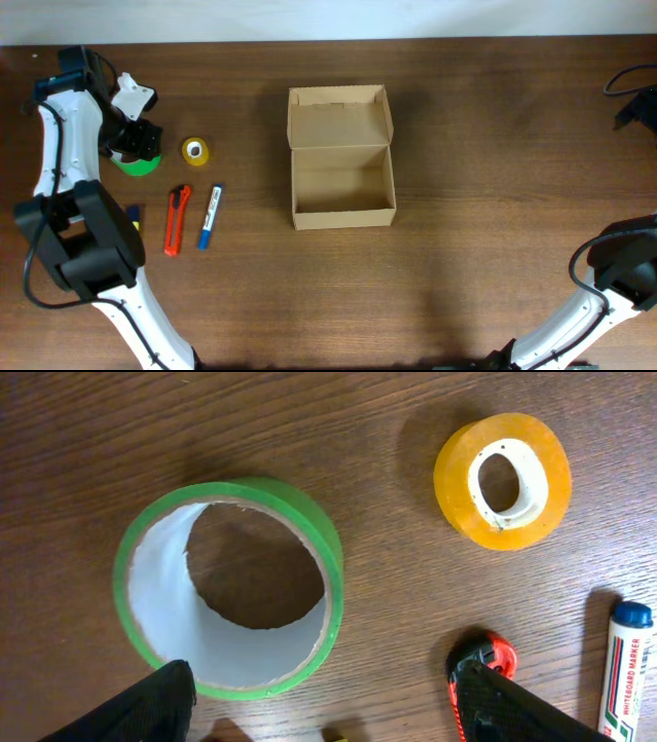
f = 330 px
Input: To aim at the yellow tape roll near [503, 480], must I shift up or down in what my camera sees?
Output: Up
Input: Estimate depth: the blue-capped whiteboard marker near [625, 670]. Roughly is fine.
Output: 17 centimetres
Input: Along the direction of approach, how far does the yellow tape roll near [503, 480] lie ahead of the tips? Roughly is fine.
Output: 9 centimetres
Input: How far does the blue-capped whiteboard marker near [625, 670] sit to either side of the jaws? Roughly is fine.
Output: Right by 15 centimetres
